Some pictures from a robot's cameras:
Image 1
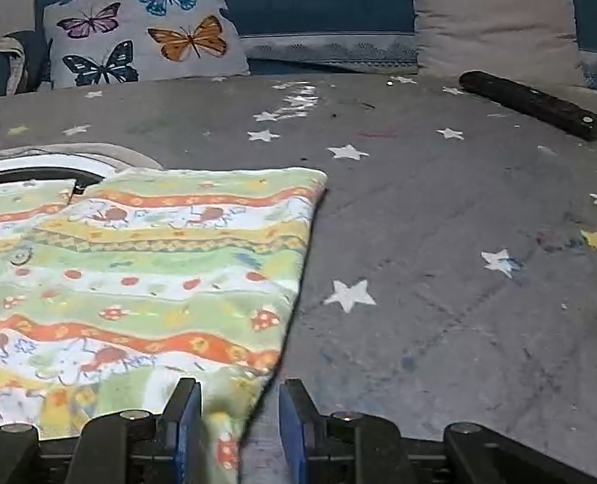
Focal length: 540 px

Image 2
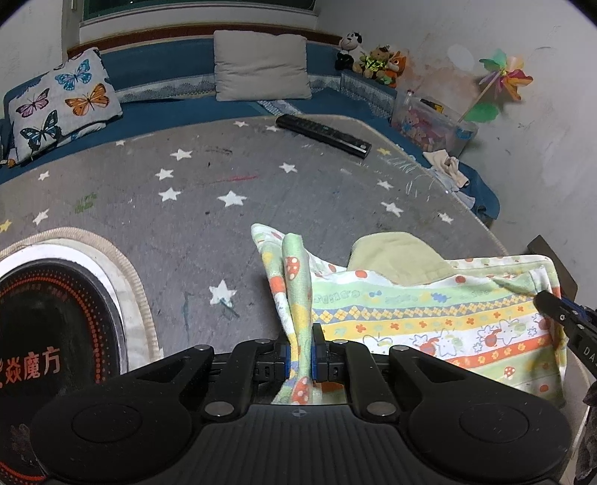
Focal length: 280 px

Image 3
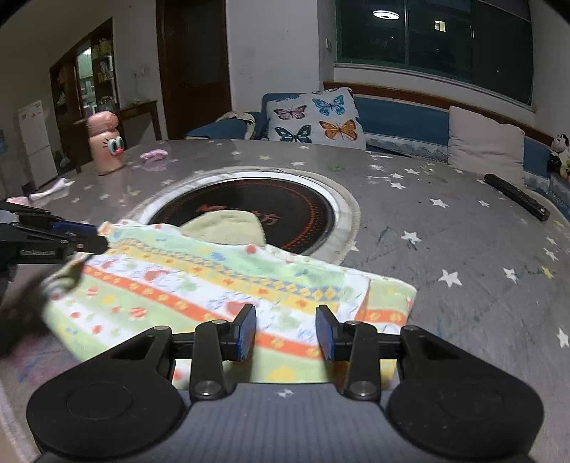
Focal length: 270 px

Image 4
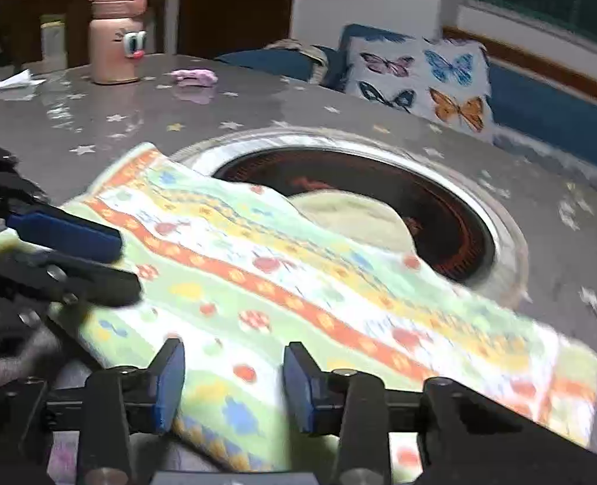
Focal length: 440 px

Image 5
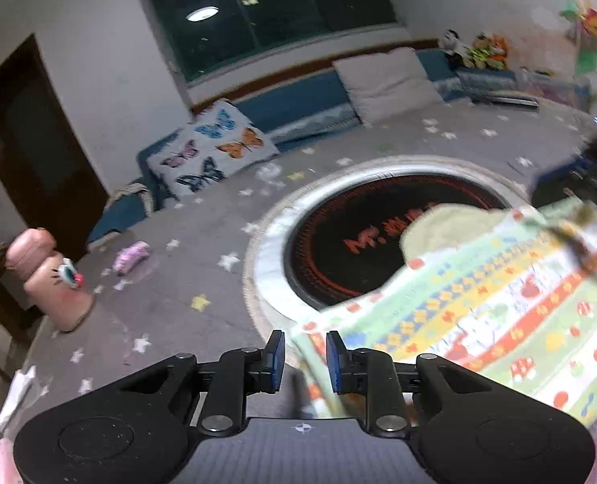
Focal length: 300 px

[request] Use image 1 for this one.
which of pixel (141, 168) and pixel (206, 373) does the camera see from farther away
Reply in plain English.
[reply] Pixel (141, 168) is further.
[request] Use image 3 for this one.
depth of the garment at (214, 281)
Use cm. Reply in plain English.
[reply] 19.3 cm.
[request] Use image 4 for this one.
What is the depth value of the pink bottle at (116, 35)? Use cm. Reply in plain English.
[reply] The pink bottle at (116, 35) sits about 53.1 cm away.
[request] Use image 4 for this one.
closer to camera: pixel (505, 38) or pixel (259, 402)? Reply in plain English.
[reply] That would be pixel (259, 402).
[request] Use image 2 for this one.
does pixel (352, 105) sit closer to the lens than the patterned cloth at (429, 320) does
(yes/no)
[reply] No.
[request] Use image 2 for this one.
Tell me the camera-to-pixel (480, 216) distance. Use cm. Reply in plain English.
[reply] Estimated at 101.9 cm.
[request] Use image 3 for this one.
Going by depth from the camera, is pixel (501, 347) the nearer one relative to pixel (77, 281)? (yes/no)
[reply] Yes.
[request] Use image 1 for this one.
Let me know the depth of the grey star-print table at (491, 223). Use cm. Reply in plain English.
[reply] About 31.3 cm from the camera.
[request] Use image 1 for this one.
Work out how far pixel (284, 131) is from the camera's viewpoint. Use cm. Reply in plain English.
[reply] Pixel (284, 131) sits about 43.2 cm away.
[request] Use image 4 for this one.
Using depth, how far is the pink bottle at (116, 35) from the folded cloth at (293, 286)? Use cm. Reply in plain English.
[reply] They're about 51.7 cm apart.
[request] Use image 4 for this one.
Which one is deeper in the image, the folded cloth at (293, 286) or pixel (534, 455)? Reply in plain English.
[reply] The folded cloth at (293, 286) is the more distant one.
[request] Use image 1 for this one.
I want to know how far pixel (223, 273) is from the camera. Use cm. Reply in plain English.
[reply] 25.8 cm.
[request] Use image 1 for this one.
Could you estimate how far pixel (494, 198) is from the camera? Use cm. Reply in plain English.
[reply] Pixel (494, 198) sits about 33.9 cm away.
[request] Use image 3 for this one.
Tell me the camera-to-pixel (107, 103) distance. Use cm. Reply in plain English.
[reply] Approximately 220.6 cm.
